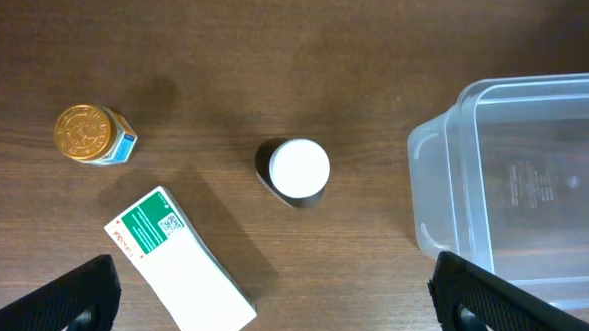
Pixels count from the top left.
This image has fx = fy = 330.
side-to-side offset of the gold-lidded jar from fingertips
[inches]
5.1 inches left
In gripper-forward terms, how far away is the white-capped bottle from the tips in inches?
2.9 inches
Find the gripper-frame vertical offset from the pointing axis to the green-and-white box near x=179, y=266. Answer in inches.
4.1 inches down
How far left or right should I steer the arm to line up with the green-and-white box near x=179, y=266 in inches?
2.8 inches left
